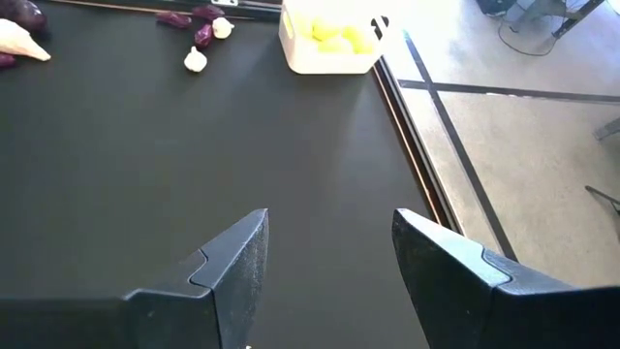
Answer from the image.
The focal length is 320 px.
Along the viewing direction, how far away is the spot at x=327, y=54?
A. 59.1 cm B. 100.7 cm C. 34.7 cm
A.
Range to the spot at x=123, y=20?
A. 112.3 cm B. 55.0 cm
B.
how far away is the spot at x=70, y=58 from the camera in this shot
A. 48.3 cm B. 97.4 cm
A.
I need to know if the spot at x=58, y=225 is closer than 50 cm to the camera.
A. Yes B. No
A.
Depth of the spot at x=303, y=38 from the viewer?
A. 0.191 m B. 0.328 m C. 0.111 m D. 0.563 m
D.
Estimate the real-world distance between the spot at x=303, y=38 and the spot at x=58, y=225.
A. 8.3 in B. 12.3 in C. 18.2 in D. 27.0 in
C.
